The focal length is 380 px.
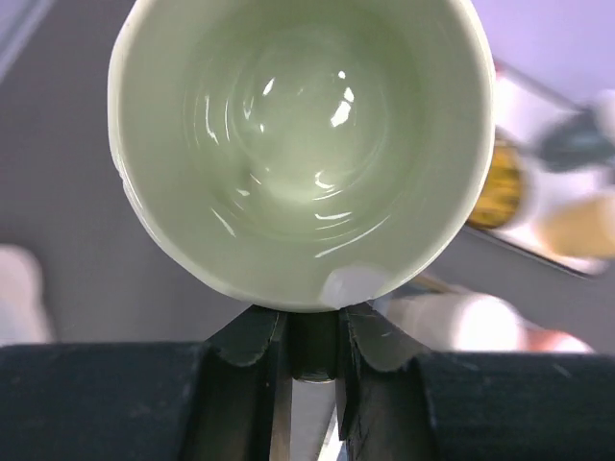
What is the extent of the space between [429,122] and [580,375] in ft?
0.327

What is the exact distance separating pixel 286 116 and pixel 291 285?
0.061 m

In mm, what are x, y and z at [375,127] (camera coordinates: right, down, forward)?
(22, -37, 132)

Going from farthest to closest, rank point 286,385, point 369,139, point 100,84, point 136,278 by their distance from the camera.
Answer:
point 100,84 > point 136,278 > point 369,139 > point 286,385

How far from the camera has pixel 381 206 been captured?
12.8 cm

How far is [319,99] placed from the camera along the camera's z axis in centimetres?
13.1

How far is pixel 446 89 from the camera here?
4.30 inches

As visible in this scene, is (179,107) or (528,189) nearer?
(179,107)

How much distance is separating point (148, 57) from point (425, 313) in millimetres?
363

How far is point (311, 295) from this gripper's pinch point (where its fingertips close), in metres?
0.045

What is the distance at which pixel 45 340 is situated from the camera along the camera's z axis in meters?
0.321

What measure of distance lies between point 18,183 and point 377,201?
1.202 ft

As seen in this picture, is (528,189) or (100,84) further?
(528,189)

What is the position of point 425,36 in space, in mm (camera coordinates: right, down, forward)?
(32, -55, 105)

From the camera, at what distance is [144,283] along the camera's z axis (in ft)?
1.178

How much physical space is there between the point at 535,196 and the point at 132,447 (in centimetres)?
62.3

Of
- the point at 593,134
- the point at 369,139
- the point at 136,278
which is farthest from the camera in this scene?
the point at 593,134

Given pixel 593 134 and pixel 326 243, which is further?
pixel 593 134

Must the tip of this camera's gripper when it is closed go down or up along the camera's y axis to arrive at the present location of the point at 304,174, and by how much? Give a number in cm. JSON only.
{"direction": "up", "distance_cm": 4.0}

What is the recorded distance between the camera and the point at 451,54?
10.2 centimetres

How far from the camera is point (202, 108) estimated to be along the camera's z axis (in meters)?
0.122

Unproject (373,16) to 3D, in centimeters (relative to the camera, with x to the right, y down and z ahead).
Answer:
(1.8, -6.3, 11.0)

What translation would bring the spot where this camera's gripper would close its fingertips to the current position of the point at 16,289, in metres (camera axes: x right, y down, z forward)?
(-0.244, 0.029, 0.156)

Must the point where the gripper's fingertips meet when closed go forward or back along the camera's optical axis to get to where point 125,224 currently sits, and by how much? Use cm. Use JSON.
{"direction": "forward", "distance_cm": 21.7}

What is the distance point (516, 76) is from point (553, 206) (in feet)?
0.670

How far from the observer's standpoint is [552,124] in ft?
1.663

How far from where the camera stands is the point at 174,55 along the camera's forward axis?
4.19 inches
